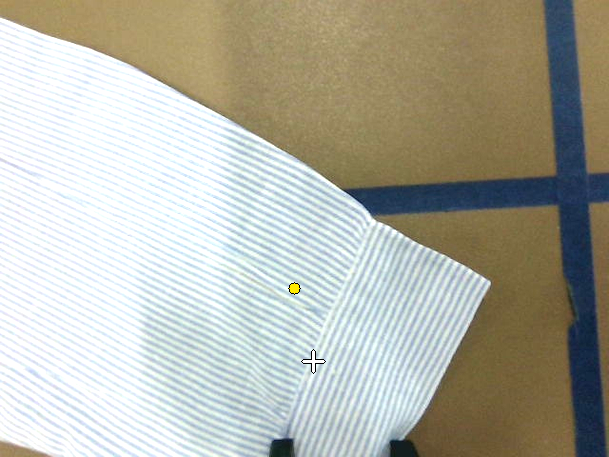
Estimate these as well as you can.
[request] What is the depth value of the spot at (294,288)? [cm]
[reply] Roughly 15.6cm.
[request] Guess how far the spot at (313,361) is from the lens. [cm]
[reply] Roughly 15.3cm.
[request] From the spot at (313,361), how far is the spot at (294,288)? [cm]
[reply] Roughly 2.6cm.
